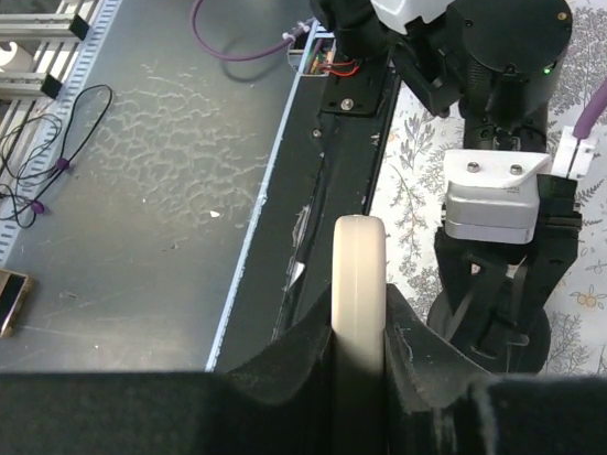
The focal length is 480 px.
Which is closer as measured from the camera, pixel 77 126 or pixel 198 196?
pixel 198 196

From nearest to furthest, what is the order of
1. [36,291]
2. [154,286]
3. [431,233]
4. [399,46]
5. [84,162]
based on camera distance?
[399,46]
[431,233]
[154,286]
[36,291]
[84,162]

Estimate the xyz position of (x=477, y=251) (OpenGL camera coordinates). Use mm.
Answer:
(103, -14, -272)

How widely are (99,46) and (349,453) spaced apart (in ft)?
2.630

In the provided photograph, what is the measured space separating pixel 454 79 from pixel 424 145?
205 millimetres

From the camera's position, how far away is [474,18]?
24.9 cm

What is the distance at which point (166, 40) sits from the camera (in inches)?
28.29

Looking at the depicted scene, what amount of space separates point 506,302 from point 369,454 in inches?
9.27

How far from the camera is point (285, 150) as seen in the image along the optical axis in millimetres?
580

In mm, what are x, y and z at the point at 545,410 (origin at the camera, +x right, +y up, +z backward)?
(17, -13, -30)

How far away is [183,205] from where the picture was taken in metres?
0.605

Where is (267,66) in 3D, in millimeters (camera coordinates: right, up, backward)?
(-45, 210, -636)

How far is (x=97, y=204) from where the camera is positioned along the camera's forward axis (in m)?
0.654

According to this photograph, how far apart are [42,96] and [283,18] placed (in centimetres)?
38.0

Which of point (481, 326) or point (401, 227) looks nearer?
point (481, 326)

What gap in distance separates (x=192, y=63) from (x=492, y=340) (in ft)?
1.832

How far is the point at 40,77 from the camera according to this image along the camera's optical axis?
29.19 inches

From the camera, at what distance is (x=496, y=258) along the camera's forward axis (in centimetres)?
27.3

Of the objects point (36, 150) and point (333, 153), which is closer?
point (333, 153)

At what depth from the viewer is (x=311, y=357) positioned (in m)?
0.088

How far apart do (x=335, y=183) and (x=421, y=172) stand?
9.8cm

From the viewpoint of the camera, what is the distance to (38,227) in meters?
0.676

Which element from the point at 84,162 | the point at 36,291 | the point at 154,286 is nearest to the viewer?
the point at 154,286
